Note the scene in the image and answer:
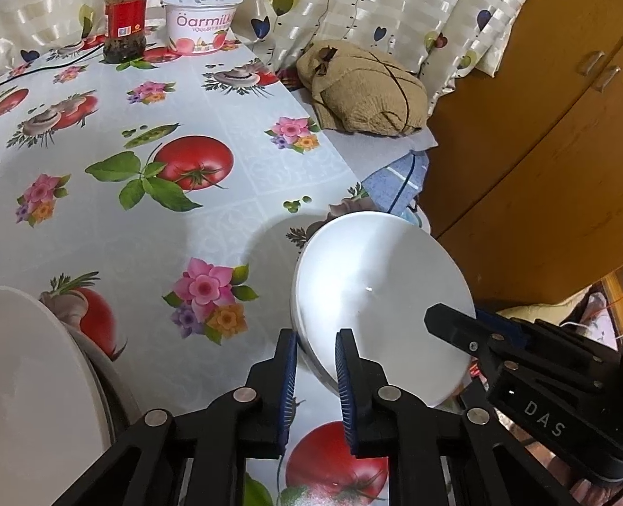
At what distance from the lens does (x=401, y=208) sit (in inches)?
24.70

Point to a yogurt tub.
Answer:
[201,22]

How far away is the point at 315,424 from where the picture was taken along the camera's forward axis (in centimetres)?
15.3

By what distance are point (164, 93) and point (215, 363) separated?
28.2cm

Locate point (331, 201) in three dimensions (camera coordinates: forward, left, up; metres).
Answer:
(0.241, -0.016, 0.043)

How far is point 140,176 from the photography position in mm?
198

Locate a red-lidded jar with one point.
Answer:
[126, 18]

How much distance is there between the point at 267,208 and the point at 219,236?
4.4 cm

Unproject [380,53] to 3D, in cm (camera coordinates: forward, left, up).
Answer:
(56.3, -16.4, 47.7)

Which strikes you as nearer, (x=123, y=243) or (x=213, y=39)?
(x=123, y=243)

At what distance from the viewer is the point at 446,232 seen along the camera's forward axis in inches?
36.25

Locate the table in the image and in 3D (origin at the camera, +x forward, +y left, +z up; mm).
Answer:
[201,212], at (199, 79, 30)

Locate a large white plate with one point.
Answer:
(17, 396)

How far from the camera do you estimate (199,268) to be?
17.9 cm

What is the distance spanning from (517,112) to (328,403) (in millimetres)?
829

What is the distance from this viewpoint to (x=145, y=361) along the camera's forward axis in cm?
14.0

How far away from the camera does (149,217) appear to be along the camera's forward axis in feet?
0.604

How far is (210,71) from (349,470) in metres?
0.427

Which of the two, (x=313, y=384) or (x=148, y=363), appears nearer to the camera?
(x=148, y=363)

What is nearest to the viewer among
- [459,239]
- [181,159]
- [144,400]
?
[144,400]

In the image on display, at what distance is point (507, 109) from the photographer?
1.939 feet
